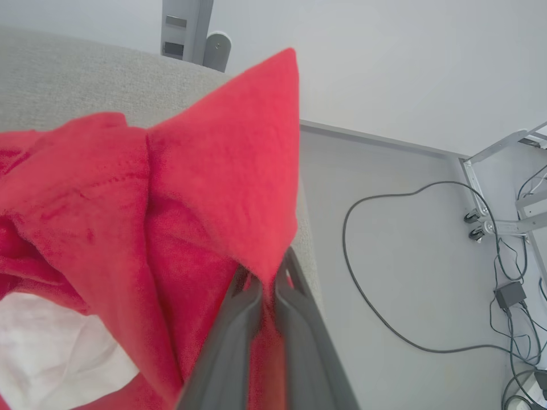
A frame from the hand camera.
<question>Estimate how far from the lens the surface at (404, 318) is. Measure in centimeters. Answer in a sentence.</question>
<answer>The surface at (404, 318) sits 73.7 centimetres from the camera.</answer>
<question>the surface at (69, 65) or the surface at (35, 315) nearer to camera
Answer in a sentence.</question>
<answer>Weighing the surface at (69, 65) against the surface at (35, 315) for camera distance, the nearer is the surface at (35, 315).</answer>
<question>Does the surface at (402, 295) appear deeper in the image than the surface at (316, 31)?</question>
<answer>yes</answer>
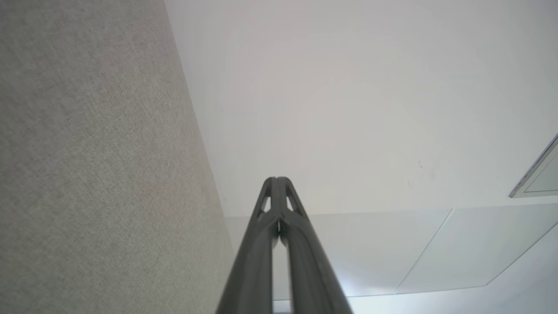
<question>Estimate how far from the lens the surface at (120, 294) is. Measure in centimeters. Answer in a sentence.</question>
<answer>The surface at (120, 294) sits 19.4 centimetres from the camera.</answer>
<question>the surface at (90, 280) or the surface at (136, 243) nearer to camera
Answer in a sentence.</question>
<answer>Weighing the surface at (90, 280) against the surface at (136, 243) for camera distance, the nearer is the surface at (90, 280).</answer>
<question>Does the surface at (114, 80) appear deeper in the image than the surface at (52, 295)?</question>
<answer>yes</answer>
